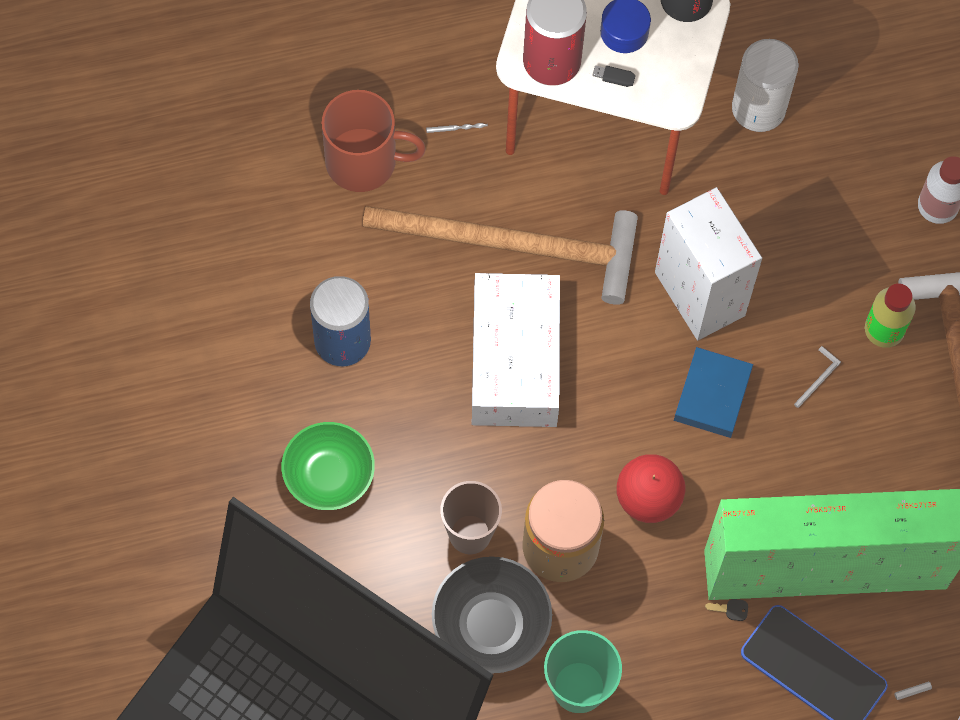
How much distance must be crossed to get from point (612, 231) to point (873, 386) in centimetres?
35.6

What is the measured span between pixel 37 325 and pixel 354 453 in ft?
1.332

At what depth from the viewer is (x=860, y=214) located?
123.39 inches

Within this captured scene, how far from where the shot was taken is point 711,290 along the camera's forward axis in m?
2.930

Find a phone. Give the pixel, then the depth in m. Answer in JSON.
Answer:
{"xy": [813, 667], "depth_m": 2.926}

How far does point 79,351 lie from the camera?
10.024 feet

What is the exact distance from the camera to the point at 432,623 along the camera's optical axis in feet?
9.524

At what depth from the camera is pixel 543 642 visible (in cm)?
289.7

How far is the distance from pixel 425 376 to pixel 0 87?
637 millimetres

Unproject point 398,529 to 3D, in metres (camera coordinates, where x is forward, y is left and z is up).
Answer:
(2.984, 0.093, -0.193)

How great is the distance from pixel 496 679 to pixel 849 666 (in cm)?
39.4

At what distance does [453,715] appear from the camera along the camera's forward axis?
2.805 metres

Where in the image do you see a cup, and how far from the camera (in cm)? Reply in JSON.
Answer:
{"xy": [470, 515], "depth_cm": 298.6}

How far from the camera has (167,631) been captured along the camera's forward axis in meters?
2.937

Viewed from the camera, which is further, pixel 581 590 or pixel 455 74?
pixel 455 74

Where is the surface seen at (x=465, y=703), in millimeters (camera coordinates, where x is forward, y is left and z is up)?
(2771, 15, -363)

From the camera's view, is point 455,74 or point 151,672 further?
point 455,74

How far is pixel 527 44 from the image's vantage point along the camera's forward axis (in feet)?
9.515
